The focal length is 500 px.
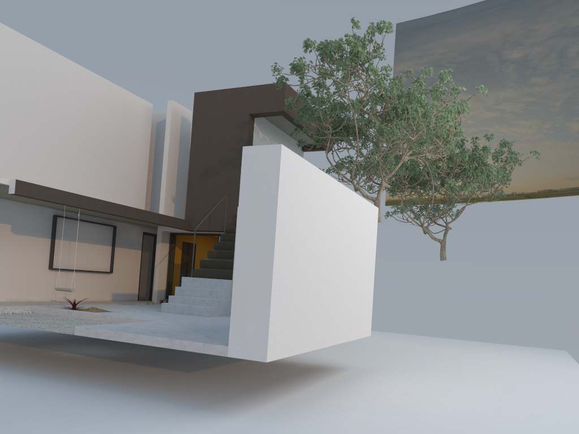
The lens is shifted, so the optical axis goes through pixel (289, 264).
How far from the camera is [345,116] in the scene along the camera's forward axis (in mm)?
11506

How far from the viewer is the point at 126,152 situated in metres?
13.8

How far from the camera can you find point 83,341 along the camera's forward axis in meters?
10.5

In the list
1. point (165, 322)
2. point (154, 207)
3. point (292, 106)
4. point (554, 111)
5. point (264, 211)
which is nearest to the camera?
point (264, 211)

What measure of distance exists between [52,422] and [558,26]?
73.5 feet

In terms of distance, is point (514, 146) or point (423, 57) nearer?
point (514, 146)

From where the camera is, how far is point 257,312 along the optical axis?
17.7 feet

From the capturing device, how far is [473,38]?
72.0ft

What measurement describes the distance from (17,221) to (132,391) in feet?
21.7

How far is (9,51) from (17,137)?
1.77 metres

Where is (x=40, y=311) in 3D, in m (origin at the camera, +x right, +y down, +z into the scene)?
(-4.52, 0.86, 9.06)

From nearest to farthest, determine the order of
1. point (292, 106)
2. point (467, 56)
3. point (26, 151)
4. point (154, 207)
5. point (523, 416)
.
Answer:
1. point (523, 416)
2. point (26, 151)
3. point (292, 106)
4. point (154, 207)
5. point (467, 56)

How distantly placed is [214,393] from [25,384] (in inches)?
93.1

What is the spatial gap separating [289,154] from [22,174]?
8000mm

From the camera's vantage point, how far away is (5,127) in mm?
10570

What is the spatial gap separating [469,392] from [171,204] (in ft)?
32.3

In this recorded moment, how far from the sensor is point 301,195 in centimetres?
597

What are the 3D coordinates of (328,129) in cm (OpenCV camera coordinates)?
(90, -309, 1140)

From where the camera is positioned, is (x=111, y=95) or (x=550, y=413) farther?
(x=111, y=95)

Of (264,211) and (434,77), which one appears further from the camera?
(434,77)

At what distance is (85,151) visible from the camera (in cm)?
1254

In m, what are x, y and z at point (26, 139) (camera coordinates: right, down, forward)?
(-5.81, -2.76, 11.03)

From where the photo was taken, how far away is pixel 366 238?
28.2ft
